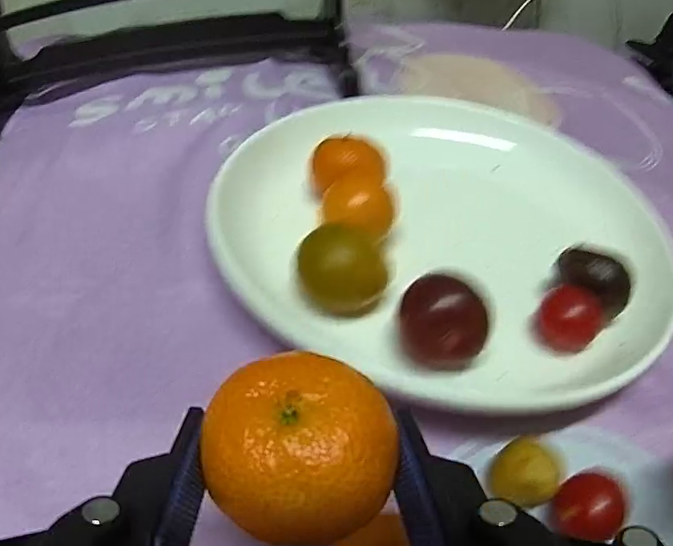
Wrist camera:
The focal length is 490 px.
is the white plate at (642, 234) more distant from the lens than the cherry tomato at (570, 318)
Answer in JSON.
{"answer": true}

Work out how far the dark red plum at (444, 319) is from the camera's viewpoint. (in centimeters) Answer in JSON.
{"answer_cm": 18}

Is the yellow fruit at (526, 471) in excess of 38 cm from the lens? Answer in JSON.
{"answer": false}

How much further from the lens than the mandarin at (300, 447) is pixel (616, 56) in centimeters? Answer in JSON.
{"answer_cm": 48}

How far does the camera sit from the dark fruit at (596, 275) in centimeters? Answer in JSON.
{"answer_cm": 20}

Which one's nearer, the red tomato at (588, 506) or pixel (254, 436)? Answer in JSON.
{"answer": "pixel (254, 436)"}

